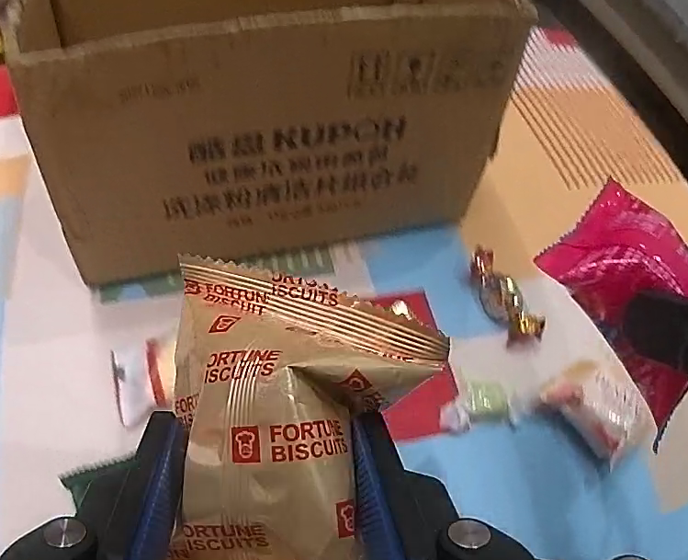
Give me the depth of the surface at x=57, y=111. Measure in meters. Roughly is fine. Number only.
0.19
Which is nearer in depth, the surface at x=554, y=6 or the surface at x=499, y=20?
surface at x=499, y=20
Tell me how much more distant the surface at x=35, y=361 is than the surface at x=671, y=273. Measure in meters. Roughly is fine. Number only.
0.14
From the camera, how far is the surface at x=231, y=355 (meters)? Roughly is fine. Number only.
0.11
Calculate the distance from the surface at x=671, y=273 to the surface at x=57, y=111. Measure in meters. Roughly is fine. Number only.
0.22
Estimate the distance from the camera to the surface at x=593, y=179. Measure in meters. Roughly is fine. Number only.
0.41
How much distance lies between the surface at x=231, y=355 and the surface at x=499, y=20, point to point (meters)? Roughly is fine. Number only.
0.20
